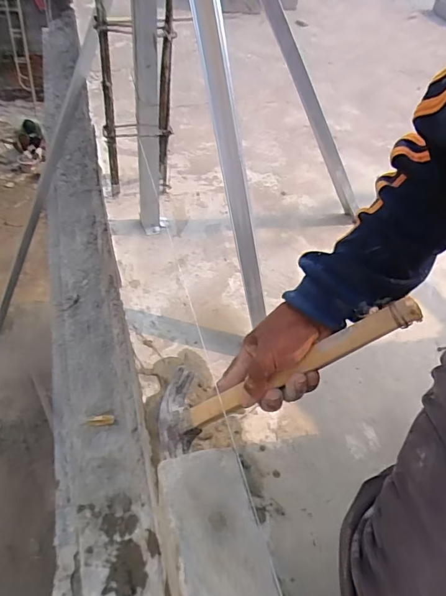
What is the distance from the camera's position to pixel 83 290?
57.78 inches

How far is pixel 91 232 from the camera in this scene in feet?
5.422

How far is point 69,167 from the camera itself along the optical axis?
6.575 feet

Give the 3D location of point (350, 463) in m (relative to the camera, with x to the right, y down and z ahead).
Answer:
(0.189, 0.245, 0.665)

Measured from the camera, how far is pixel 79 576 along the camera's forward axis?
3.129ft

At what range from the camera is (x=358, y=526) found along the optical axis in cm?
25.3

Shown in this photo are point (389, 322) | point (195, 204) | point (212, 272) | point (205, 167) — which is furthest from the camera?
point (205, 167)

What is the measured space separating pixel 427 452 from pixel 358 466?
0.441m

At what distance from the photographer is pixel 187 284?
898mm

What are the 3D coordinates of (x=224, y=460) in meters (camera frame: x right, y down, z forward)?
(0.001, 0.151, 0.418)

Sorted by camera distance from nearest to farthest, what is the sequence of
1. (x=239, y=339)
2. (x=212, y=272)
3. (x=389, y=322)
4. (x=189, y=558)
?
(x=189, y=558) → (x=389, y=322) → (x=239, y=339) → (x=212, y=272)

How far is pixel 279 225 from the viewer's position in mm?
1071

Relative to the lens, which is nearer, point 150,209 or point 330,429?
point 330,429

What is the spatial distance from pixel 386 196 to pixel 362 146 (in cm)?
109.1

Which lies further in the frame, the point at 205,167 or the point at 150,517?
the point at 205,167

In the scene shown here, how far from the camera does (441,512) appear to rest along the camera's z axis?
0.213 m

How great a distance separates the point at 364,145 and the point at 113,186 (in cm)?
80.3

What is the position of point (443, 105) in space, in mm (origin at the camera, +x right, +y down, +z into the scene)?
(158, -138, 321)

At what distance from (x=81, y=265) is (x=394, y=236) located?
1.282 meters

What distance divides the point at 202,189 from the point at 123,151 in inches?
11.02

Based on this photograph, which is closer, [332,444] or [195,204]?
[332,444]

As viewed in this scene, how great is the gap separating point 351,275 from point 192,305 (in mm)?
476

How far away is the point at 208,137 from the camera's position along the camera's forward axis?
53.15 inches
